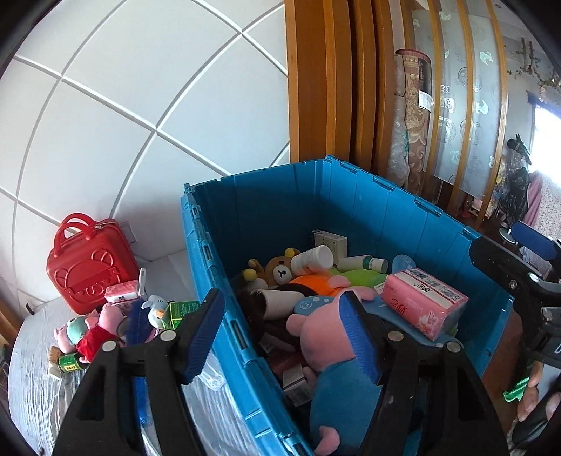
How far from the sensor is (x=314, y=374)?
19.9 centimetres

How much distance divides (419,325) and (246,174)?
461 millimetres

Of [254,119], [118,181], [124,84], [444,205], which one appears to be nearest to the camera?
[124,84]

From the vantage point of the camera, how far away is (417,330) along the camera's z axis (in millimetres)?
227

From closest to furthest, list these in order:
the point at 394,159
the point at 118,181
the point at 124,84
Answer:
1. the point at 124,84
2. the point at 118,181
3. the point at 394,159

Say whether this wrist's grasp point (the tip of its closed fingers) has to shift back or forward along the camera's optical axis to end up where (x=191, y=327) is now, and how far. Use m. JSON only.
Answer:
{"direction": "back", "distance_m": 0.051}

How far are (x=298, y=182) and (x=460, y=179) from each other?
3.371ft

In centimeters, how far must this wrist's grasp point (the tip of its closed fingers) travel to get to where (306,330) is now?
10.3

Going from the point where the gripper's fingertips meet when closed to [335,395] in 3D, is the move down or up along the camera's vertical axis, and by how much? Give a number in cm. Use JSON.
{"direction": "down", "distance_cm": 10.3}

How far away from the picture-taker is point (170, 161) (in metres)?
0.57

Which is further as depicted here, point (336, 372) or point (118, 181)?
point (118, 181)

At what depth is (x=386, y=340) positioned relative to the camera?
7.2 cm

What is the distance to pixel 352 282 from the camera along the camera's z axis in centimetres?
39.2

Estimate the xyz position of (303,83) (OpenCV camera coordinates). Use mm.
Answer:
(69, -427, 493)

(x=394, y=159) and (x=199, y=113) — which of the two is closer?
(x=199, y=113)

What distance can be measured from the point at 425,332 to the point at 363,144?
0.53 meters

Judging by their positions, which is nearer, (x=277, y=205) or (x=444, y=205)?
(x=277, y=205)

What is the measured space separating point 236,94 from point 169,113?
216 millimetres

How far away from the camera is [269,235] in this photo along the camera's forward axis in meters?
0.59

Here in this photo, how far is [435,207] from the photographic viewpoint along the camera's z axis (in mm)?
305

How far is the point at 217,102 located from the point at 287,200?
0.38 m

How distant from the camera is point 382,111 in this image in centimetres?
57.4

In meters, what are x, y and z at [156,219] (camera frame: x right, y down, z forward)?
(-0.407, -0.054, 0.636)

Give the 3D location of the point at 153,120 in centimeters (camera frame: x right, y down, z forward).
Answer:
(-36.1, -33.3, 47.9)

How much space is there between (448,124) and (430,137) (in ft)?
0.51

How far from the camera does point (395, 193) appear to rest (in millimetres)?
379

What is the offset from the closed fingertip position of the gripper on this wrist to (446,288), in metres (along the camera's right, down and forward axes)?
(0.235, 0.039, 0.100)
